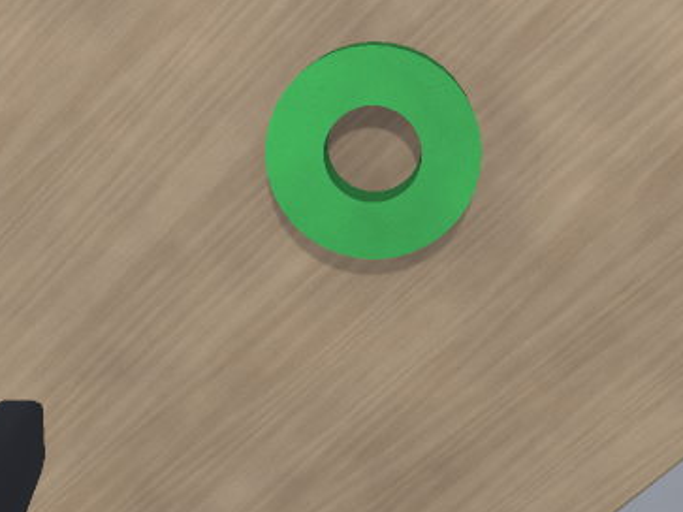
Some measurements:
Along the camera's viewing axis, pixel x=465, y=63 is 15 inches out.
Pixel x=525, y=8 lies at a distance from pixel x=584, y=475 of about 7 inches.
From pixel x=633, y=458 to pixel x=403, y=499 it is 3 inches.
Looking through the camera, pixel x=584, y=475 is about 16 inches away.
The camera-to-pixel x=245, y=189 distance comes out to 15 inches.
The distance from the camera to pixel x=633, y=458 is 16 inches.
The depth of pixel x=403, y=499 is 16 inches.
